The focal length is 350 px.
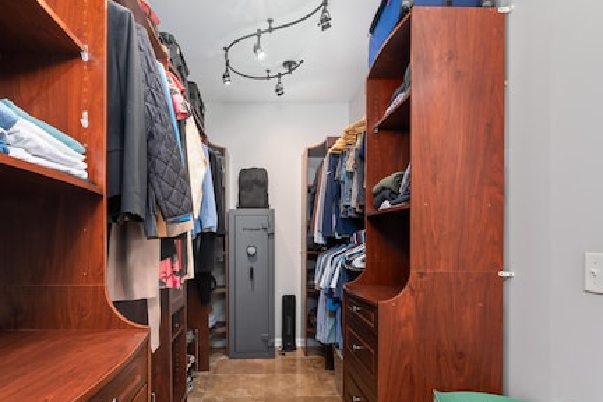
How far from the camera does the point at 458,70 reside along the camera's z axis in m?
1.40

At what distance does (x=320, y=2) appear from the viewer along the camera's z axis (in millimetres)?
2187

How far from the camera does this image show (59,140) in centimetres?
79

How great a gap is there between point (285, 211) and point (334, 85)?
129cm

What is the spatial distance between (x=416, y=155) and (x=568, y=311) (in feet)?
2.17

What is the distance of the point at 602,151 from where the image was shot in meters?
1.07

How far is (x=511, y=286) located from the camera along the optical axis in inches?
53.0

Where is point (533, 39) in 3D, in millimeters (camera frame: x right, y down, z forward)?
(757, -530, 1323)

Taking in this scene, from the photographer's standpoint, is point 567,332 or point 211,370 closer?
point 567,332

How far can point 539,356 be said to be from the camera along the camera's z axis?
1.22m

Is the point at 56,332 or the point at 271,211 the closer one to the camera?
the point at 56,332

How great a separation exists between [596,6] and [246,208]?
2631 millimetres

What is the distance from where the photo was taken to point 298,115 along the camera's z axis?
3749 millimetres

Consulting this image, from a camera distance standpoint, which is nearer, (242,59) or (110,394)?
(110,394)

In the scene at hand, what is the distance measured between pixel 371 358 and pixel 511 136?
975 mm

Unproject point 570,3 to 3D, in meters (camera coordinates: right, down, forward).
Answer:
(0.78, -0.58, 1.20)

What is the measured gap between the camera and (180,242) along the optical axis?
5.78 feet

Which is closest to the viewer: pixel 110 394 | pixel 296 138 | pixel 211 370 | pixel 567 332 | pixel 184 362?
pixel 110 394

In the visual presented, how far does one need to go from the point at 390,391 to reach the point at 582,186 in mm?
888

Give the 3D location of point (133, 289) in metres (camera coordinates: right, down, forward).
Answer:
(-0.60, 0.32, 1.15)

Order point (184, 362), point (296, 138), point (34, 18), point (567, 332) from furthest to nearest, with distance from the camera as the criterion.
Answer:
point (296, 138) > point (184, 362) > point (567, 332) > point (34, 18)

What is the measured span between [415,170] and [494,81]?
1.45 ft

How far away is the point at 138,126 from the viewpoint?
990 mm
